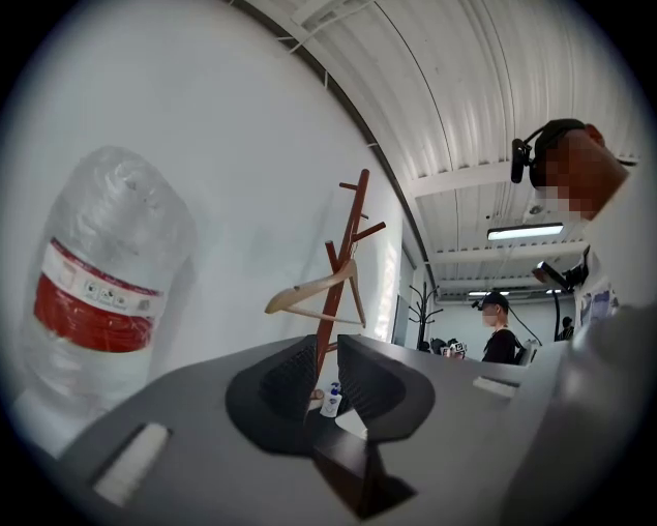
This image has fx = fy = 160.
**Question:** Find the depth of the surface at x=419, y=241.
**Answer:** 2.44 m

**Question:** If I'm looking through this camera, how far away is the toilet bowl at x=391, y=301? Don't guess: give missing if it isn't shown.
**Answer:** missing

